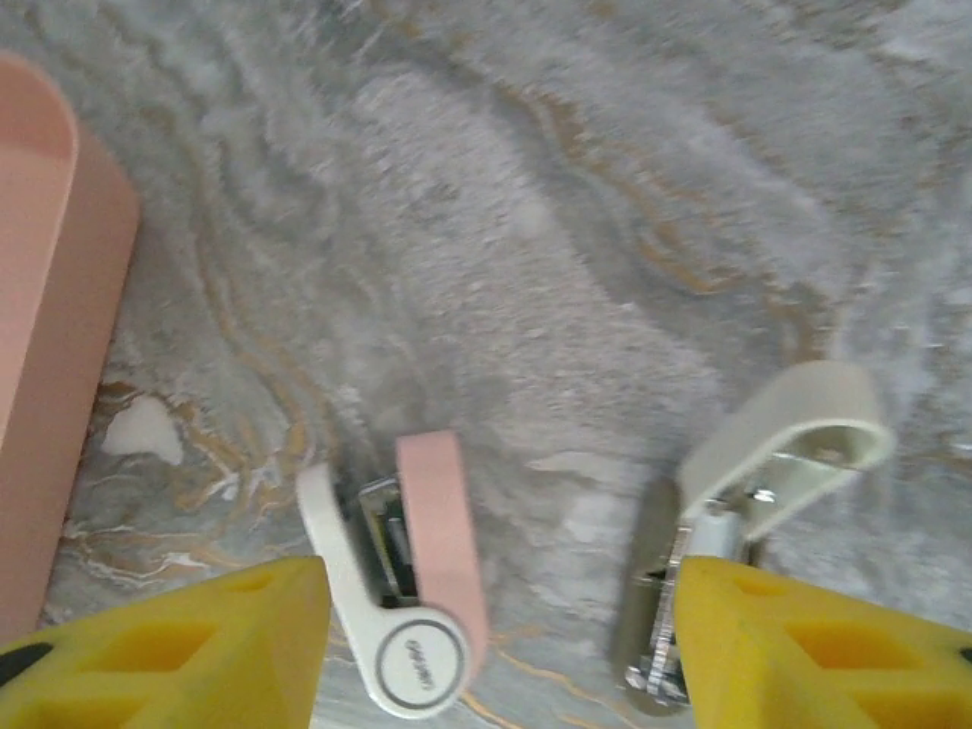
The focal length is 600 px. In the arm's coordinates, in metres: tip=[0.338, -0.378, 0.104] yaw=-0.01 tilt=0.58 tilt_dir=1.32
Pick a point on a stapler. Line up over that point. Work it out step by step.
Stapler: pixel (811, 432)
Where the gripper would land: (466, 531)
Offset right in the image: about 0.066 m
Offset up in the image: about 0.025 m
Image right, in the arm's axes = (cos(yaw), sin(yaw)) = (cos(-0.01), sin(-0.01)) = (1.000, -0.010)
Image up, in the arm's axes = (-sin(yaw), cos(yaw)) = (0.010, 1.000)
Move = offset right * image right + offset up * image up = 0.066 * (1.000, -0.010) + 0.025 * (0.010, 1.000) = (0.066, 0.024) m
Target = tip + move = (0.338, -0.378) + (0.066, 0.024) = (0.404, -0.354) m
Distance to move = sqrt(0.066^2 + 0.024^2) = 0.070 m
Lined up to begin with (within 0.02 m)? 0.070 >= 0.02, so no
